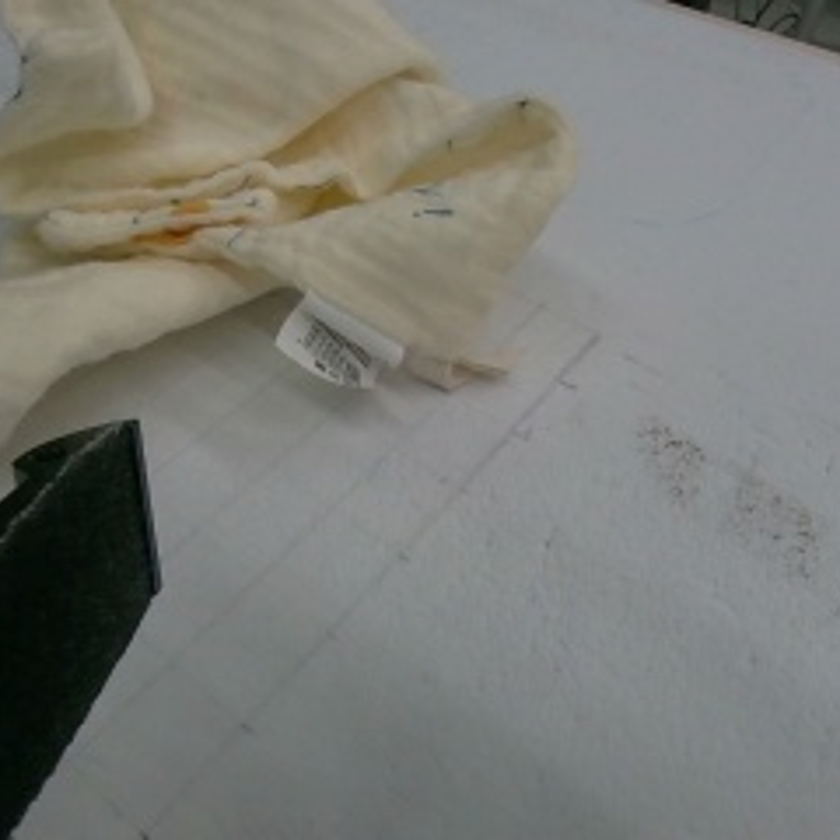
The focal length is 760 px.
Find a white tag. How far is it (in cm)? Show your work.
Position in the image: (334, 344)
Edges: (288, 318), (375, 370)
Apparent size = √((375 − 288)² + (370 − 318)²) = 101 px
Real size ≈ 2.6 cm
Depth = focal length × real size ÷ apparent size = 760 × 2.6 ÷ 101 = 19.6 cm
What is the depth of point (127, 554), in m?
0.085
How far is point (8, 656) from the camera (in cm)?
6.4
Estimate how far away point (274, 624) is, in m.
0.156
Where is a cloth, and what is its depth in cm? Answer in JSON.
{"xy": [236, 148], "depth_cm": 21.4}
